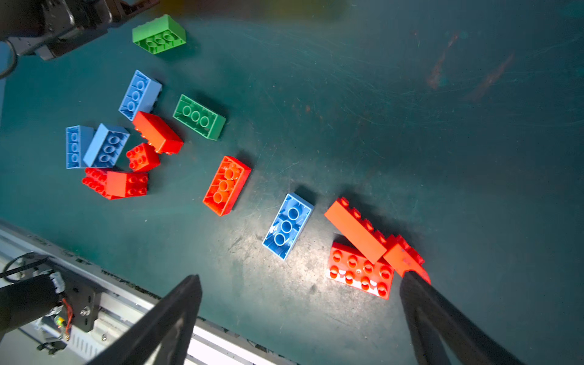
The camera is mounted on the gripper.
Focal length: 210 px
How far away is the blue brick seen at [295, 212] from the hand's fingertips? Answer: 14.3 centimetres
what in-plane offset gets the end effector aligned with the green lego seen at [161, 34] in the wrist cam view Answer: Left 17.7 centimetres and up 11.7 centimetres
From where this photo was taken, how far away is the green lego seen at [161, 34]? Answer: 28.3 centimetres
